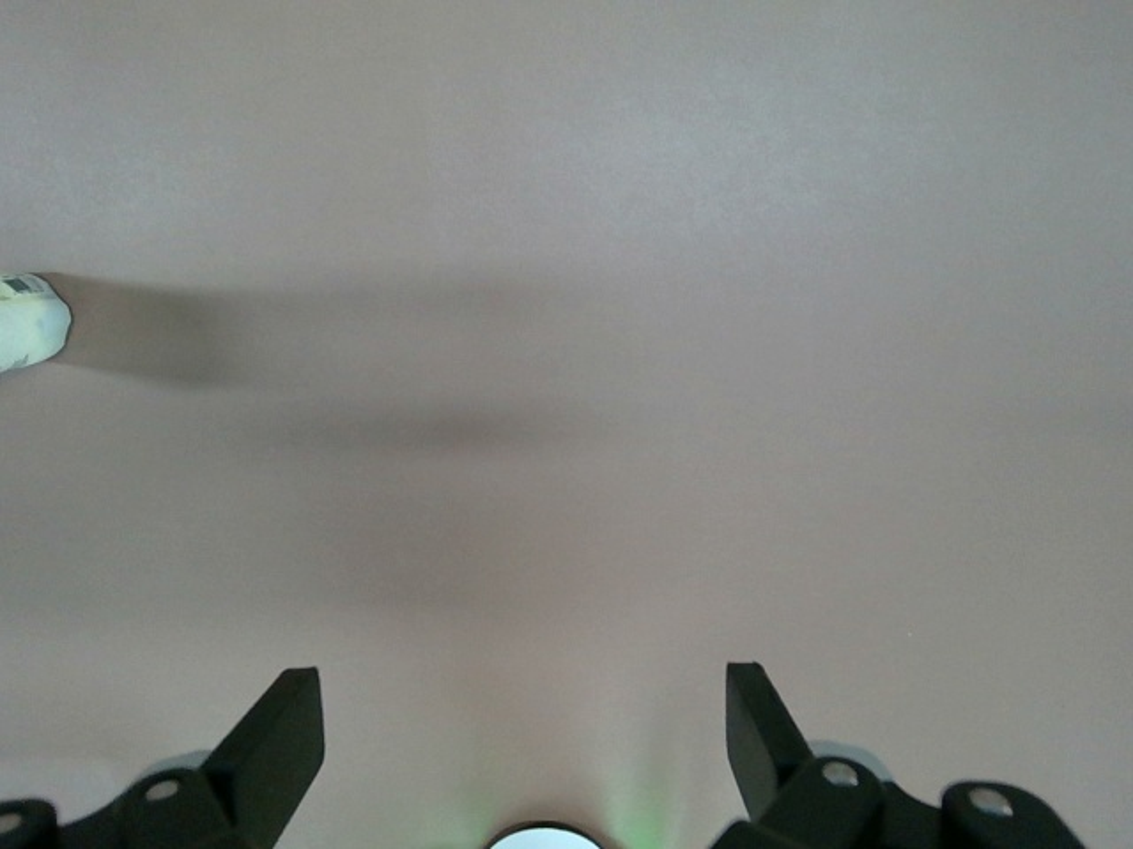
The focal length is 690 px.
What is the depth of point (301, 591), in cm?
63.6
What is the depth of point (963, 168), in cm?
51.9
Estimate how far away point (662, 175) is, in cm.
52.3
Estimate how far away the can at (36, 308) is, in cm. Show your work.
Physical span ≈ 7.0 cm
Opposite edges: (36, 275), (36, 363)
Span in the image = 363 − 275 = 88 px
Depth = focal length × physical span / span in the image = 690 × 7.0 / 88 = 54.9 cm
